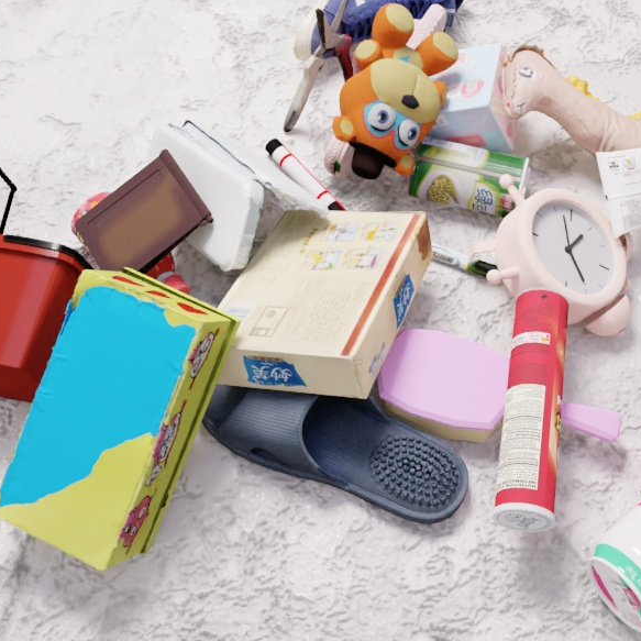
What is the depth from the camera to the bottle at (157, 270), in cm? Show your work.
Edges: (91, 196), (191, 293)
True span parallel to the image plane ≈ 13.7 cm
Span in the image = √((191 − 91)² + (293 − 196)²) = 139 px
Focal length ≈ 1010 px
Distance from the camera = focal length × true span ÷ span in the image = 1010 × 13.7 ÷ 139 = 99.5 cm
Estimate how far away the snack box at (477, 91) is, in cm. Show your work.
Edges: (493, 43), (493, 150)
True span parallel to the image plane ≈ 11.7 cm
Span in the image = 150 − 43 = 107 px
Distance from the camera = focal length × true span ÷ span in the image = 1010 × 11.7 ÷ 107 = 110.4 cm
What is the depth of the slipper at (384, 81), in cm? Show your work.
Edges: (408, 10), (364, 178)
True span parallel to the image plane ≈ 19.3 cm
Span in the image = √((408 − 364)² + (178 − 10)²) = 174 px
Distance from the camera = focal length × true span ÷ span in the image = 1010 × 19.3 ÷ 174 = 112.0 cm
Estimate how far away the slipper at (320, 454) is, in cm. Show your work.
Edges: (212, 395), (467, 489)
True span parallel to the image plane ≈ 24.3 cm
Span in the image = √((467 − 212)² + (489 − 395)²) = 272 px
Distance from the camera = focal length × true span ÷ span in the image = 1010 × 24.3 ÷ 272 = 90.2 cm
